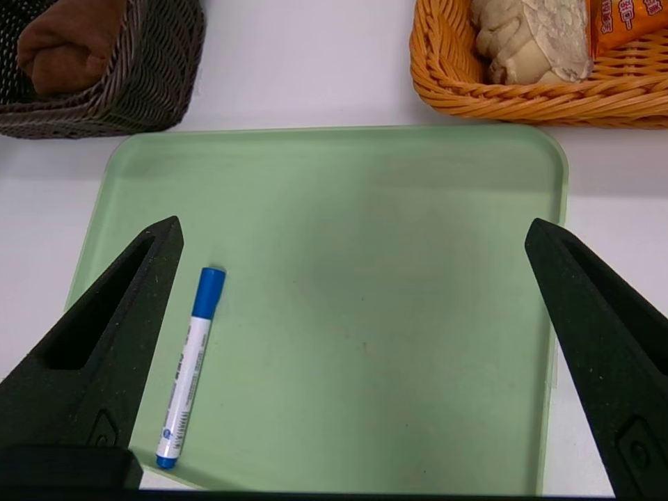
real distance point (239, 31) to point (386, 197) - 24.7 cm
sensor-to-point (53, 261) distance - 42.2 cm
point (586, 386)/point (421, 406) farther from lens - Point (421, 406)
